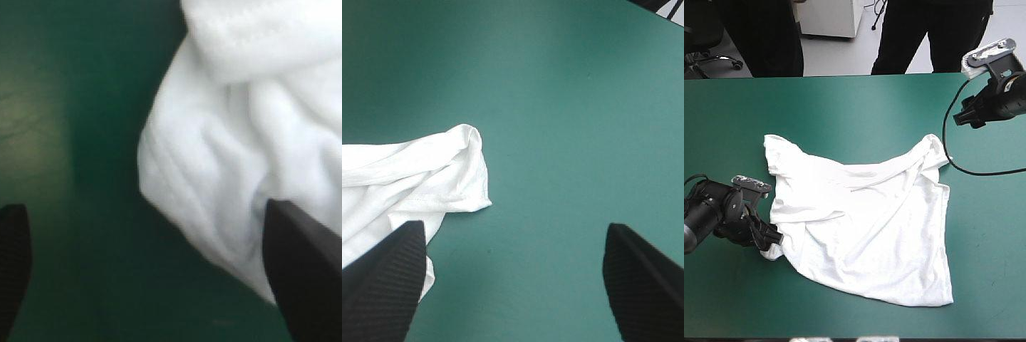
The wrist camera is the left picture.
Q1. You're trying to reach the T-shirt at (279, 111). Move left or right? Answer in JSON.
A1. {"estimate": "right"}

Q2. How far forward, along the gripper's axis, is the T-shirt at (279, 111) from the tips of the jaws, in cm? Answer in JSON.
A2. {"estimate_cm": 0.6}

